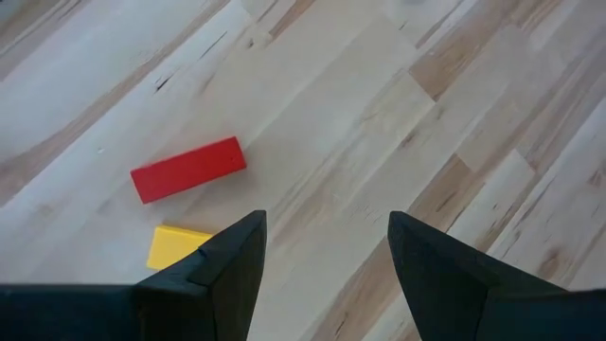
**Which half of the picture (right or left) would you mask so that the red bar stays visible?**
Right.

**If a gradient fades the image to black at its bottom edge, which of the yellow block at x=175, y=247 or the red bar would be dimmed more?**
The yellow block.

